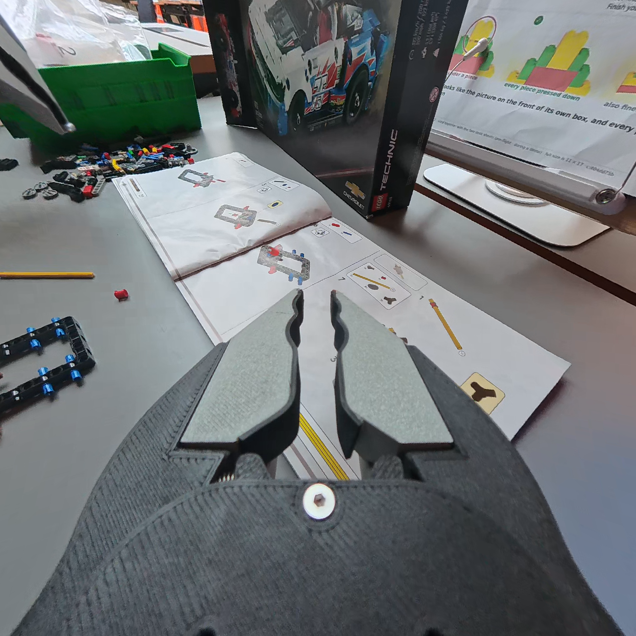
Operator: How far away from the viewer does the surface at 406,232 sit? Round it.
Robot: It's 12 in away.
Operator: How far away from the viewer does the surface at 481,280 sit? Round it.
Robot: It's 10 in away.
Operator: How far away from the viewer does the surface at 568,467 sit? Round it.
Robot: It's 6 in away.
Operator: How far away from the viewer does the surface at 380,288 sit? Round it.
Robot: It's 10 in away.
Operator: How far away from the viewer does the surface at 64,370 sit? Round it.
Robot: It's 7 in away.
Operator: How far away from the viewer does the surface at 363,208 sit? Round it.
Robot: It's 13 in away.
